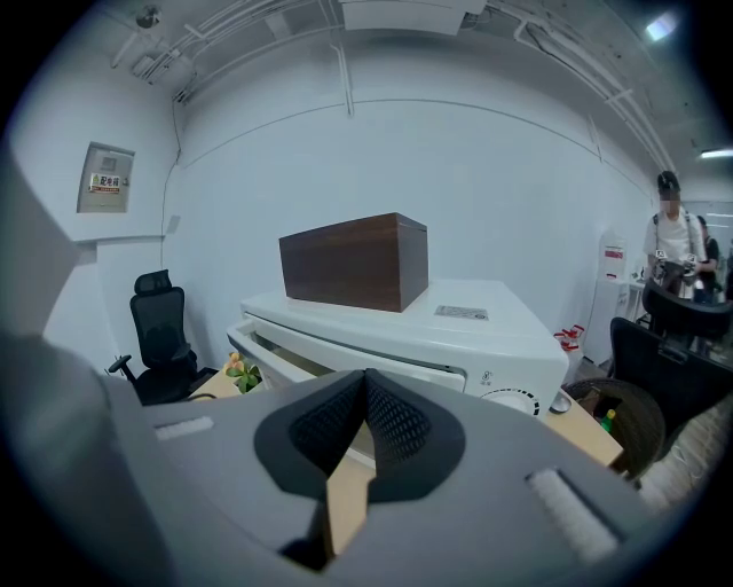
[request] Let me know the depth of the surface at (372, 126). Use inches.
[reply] About 27.3 in.
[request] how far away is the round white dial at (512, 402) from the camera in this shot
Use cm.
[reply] 8.6 cm.
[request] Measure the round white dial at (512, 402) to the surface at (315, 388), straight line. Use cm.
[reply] It's about 13.1 cm.
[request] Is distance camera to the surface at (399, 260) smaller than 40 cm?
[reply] yep
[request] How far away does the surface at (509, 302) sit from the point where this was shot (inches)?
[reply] Roughly 6.6 in.
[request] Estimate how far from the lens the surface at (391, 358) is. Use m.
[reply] The surface at (391, 358) sits about 0.132 m away.
